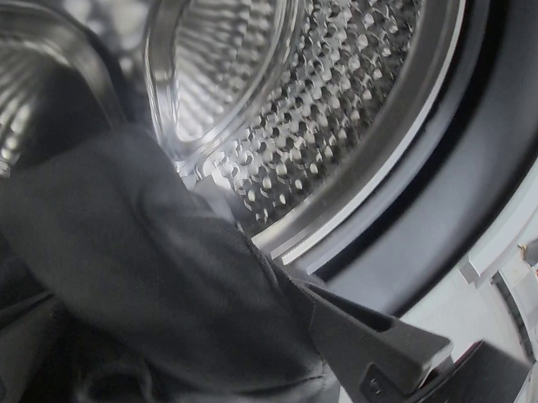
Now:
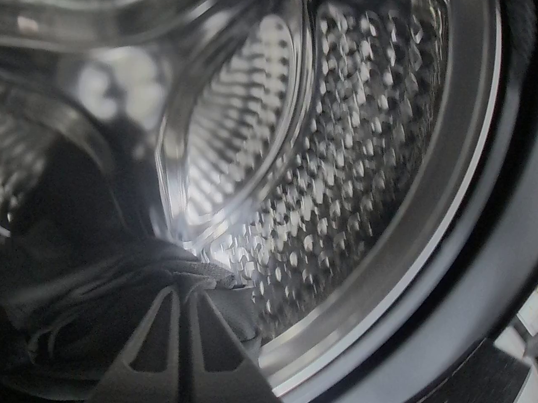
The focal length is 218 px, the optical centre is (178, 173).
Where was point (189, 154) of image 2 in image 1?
[177, 77]
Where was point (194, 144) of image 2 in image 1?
[183, 67]
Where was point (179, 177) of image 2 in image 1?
[168, 95]
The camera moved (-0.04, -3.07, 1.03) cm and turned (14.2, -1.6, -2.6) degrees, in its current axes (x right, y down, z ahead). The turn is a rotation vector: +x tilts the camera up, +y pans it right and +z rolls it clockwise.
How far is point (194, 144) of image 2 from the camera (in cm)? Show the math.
Same point in image 1: (183, 67)
Lens distortion: too large to triangulate
Depth by eye ~ 24.5 cm
